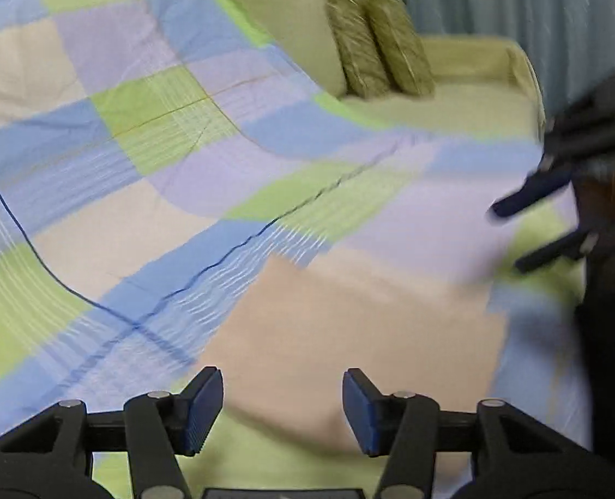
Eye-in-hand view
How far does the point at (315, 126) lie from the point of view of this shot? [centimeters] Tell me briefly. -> It's about 63.5 cm away.
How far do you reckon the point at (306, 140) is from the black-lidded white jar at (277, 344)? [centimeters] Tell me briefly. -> This photo doesn't show any black-lidded white jar.
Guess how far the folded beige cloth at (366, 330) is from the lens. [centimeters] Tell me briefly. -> Close to 25.4 cm.
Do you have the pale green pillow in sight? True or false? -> True
